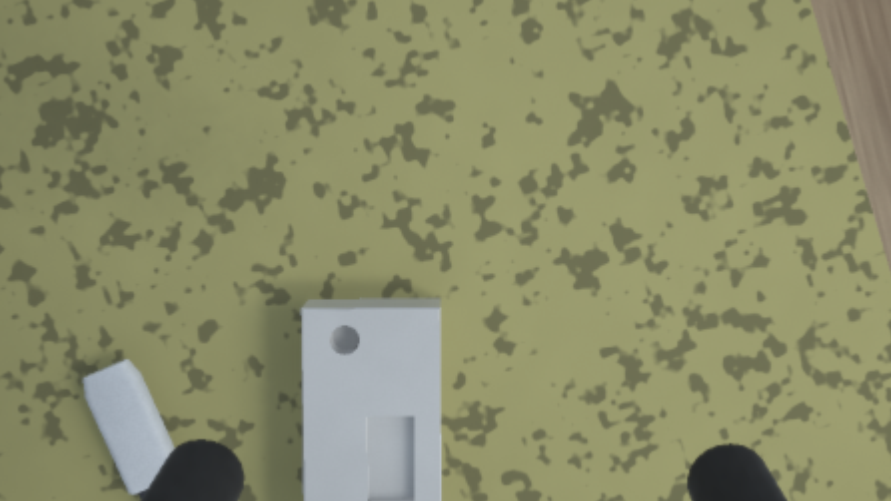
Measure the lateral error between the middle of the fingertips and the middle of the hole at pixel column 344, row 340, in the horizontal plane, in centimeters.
3.3
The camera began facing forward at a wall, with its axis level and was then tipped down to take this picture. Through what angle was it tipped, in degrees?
83
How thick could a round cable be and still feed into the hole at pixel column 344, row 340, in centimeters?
0.9
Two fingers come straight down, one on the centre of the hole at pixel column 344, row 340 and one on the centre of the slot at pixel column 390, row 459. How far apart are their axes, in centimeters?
3.9
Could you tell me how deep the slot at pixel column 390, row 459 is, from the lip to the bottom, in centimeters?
0.3
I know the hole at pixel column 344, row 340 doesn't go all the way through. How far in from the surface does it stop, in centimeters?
0.6
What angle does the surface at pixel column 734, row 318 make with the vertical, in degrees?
90
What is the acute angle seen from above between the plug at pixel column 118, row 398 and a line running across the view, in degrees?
67
